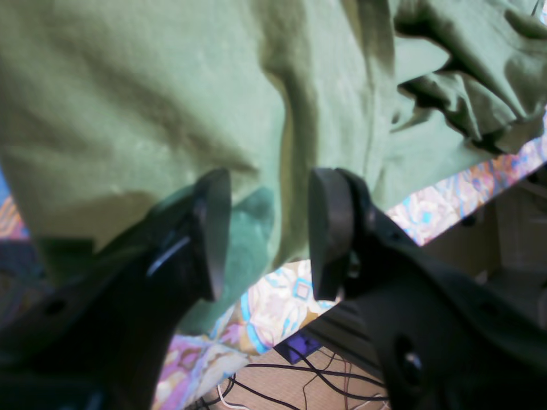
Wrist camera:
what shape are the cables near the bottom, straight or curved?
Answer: They're thin and curved, bending in loose arcs.
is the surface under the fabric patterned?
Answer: Yes, it has a colorful multicolored pattern.
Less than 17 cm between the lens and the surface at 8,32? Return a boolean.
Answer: true
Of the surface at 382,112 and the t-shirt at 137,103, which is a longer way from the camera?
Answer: That would be the surface at 382,112.
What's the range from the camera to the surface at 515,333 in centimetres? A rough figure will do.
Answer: 5 cm or so.
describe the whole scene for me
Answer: A large piece of green fabric, probably a garment, is spread over a colorful patterned surface, with part of it bunched up at the upper right. Two dark gripper fingers reach in from the bottom, blurry and close to the camera. Past the edge of the patterned surface there are some loose cables and dark objects over a brownish floor.
